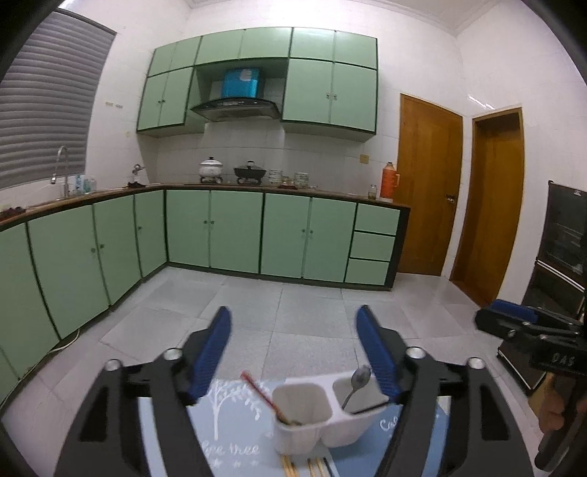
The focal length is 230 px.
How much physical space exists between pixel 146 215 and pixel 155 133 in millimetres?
1047

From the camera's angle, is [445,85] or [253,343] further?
[445,85]

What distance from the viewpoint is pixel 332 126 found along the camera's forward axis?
1.612 m

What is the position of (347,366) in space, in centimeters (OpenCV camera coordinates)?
(28.5, 61.5, 105.5)

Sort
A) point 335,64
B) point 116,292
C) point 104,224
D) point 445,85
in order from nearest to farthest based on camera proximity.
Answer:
1. point 104,224
2. point 116,292
3. point 335,64
4. point 445,85

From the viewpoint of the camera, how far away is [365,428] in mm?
238

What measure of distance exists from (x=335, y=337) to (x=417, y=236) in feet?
5.451

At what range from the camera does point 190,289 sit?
1.625 metres

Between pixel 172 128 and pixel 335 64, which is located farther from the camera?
pixel 172 128

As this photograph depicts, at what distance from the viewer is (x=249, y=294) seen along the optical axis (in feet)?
5.497

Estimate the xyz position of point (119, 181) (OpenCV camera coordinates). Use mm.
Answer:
(-1693, -659, 1626)

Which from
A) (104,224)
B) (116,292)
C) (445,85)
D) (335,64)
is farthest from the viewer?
(445,85)

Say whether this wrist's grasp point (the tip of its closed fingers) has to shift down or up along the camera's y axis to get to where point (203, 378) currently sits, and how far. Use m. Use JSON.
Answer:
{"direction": "down", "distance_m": 0.021}

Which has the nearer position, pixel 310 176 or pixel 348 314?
pixel 348 314

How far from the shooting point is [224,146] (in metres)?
2.106

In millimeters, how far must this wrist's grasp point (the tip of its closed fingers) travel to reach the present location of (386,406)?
226

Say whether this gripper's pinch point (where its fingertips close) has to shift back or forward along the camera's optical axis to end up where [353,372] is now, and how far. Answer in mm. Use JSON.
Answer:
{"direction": "forward", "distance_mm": 153}

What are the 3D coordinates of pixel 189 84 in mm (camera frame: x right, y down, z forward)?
(-975, -1541, 1515)

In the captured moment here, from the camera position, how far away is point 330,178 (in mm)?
2149

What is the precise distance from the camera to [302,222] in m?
1.764

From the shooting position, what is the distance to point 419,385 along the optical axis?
0.211 feet

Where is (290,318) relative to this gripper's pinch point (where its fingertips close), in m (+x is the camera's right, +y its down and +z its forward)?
(-0.019, 0.421, 1.310)

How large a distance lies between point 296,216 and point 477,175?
2165 mm

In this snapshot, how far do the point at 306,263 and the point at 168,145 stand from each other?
2061 mm

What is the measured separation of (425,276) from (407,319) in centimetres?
113.6

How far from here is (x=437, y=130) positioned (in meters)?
1.876

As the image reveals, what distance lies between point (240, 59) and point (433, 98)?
82.05 inches
